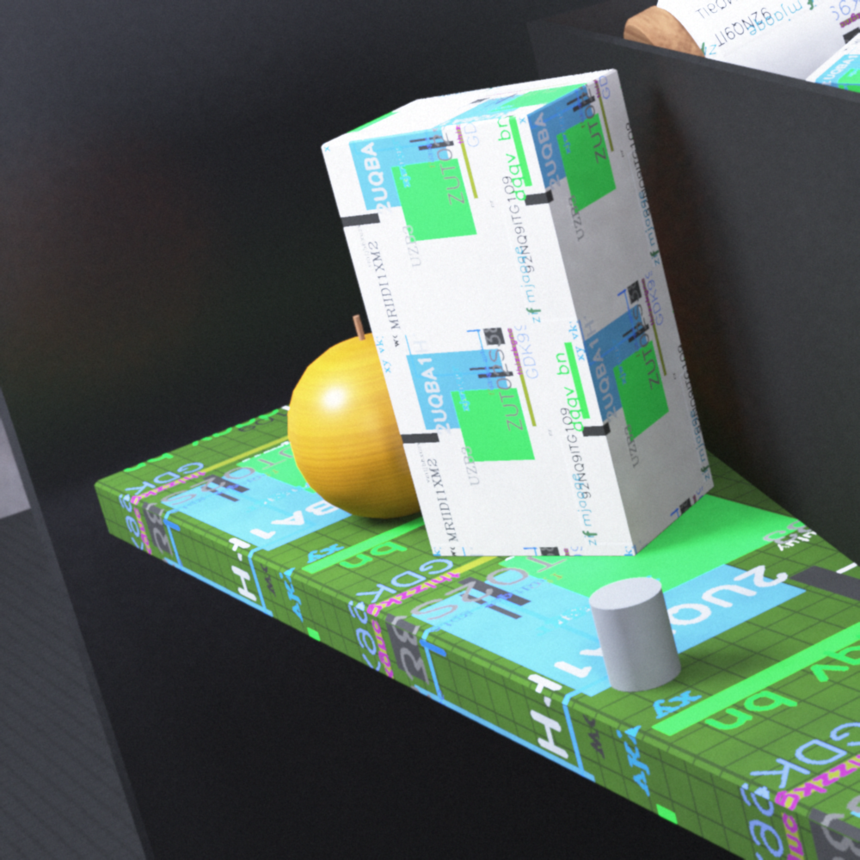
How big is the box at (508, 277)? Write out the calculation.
Real size: about 17.9 cm
Edge pixels: (465, 93), (573, 555)
Size in pixels = sqrt((573 - 465)^2 + (555 - 93)^2) = 474 px
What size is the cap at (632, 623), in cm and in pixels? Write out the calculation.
Real size: about 3.6 cm
Edge pixels: (621, 580), (649, 689)
Size in pixels = sqrt((649 - 621)^2 + (689 - 580)^2) = 113 px
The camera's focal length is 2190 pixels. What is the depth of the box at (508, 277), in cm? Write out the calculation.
Distance from the camera = focal length * real size / size in pixels = 2190 * 17.9 / 474 = 82.7 cm
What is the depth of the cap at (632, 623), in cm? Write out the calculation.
Distance from the camera = focal length * real size / size in pixels = 2190 * 3.6 / 113 = 69.8 cm
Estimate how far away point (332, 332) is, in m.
1.225
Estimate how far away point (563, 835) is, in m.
1.346
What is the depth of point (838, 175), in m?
0.643
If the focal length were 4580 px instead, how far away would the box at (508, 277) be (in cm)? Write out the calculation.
Distance from the camera = focal length * real size / size in pixels = 4580 * 17.9 / 474 = 173.0 cm
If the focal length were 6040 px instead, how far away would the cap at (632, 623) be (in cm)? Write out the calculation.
Distance from the camera = focal length * real size / size in pixels = 6040 * 3.6 / 113 = 192.4 cm
